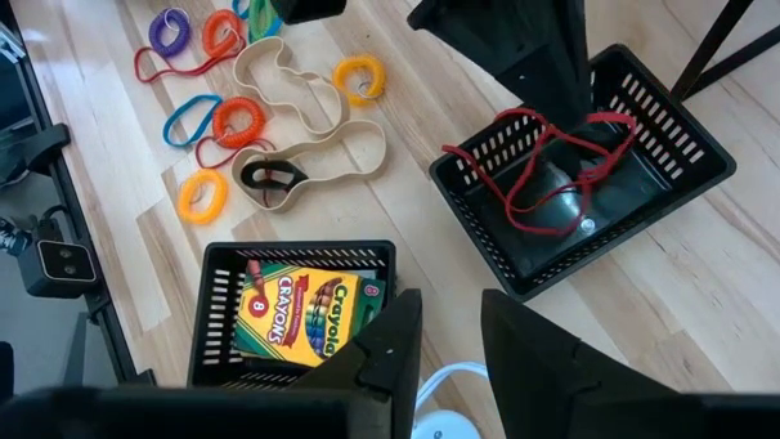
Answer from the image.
How would you describe where the crayon box at (299,313) is, relative to the fingers, on all three gripper axes?
Answer:
left: 9.6 centimetres; down: 11.1 centimetres; forward: 17.7 centimetres
